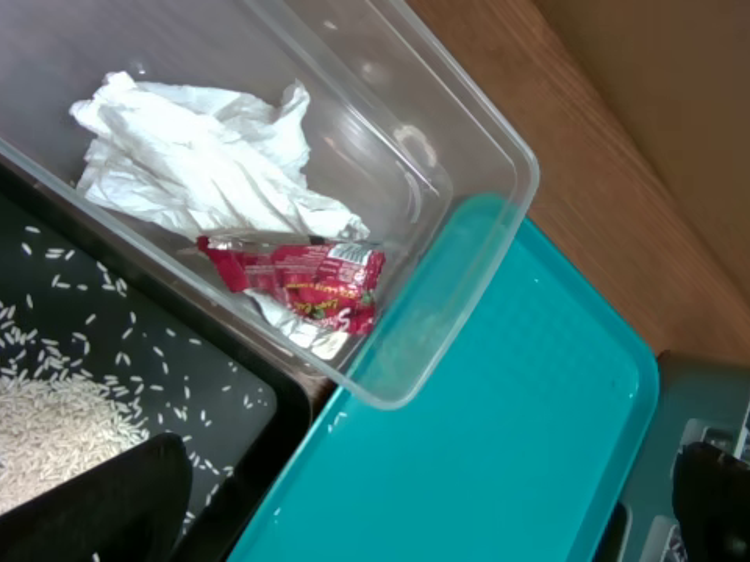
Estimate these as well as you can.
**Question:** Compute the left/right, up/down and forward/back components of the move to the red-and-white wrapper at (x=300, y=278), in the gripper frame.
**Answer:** Left by 3.1 in, down by 2.2 in, forward by 7.8 in

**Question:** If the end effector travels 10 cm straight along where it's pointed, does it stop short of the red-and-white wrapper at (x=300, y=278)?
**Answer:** Yep

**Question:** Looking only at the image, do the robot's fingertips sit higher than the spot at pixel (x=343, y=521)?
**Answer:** Yep

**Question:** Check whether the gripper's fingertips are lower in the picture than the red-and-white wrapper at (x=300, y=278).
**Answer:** Yep

